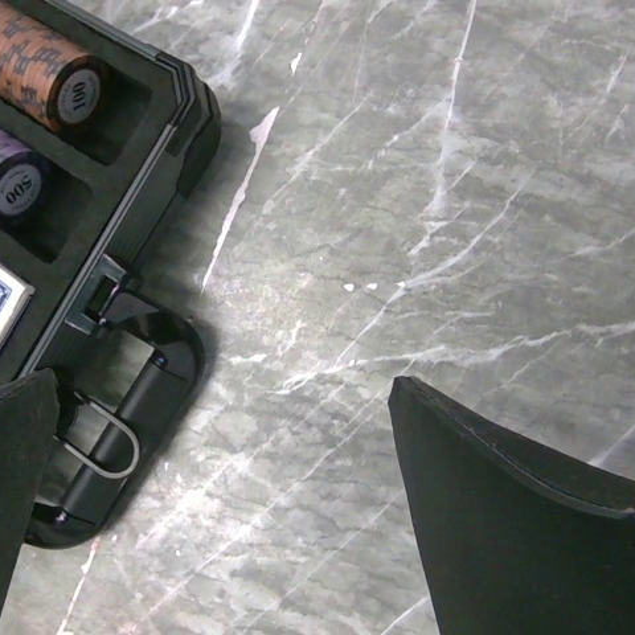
> Distance, please: fingertips to the case handle located at <70, 521>. Measure in metres. Tell me briefly.
roughly 0.177 metres
